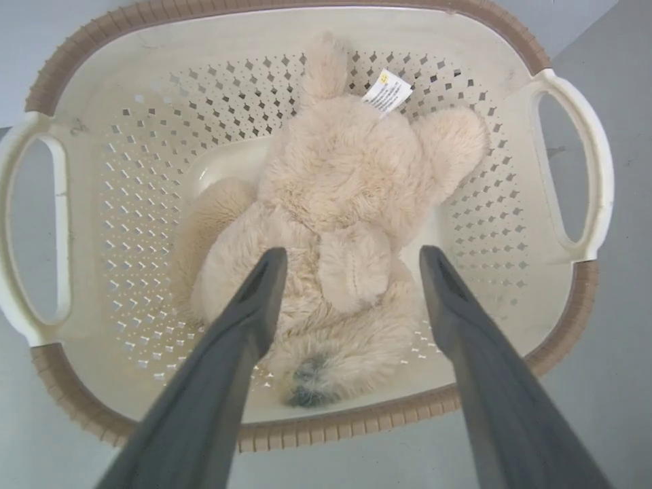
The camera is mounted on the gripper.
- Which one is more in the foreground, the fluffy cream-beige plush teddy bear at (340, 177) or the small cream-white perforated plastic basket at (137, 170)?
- the fluffy cream-beige plush teddy bear
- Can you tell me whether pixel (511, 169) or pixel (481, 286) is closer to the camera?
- pixel (511, 169)
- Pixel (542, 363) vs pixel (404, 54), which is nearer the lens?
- pixel (542, 363)
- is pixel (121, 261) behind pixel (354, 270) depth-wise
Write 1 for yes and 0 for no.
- 1
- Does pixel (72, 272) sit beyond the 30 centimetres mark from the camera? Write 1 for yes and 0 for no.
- 0
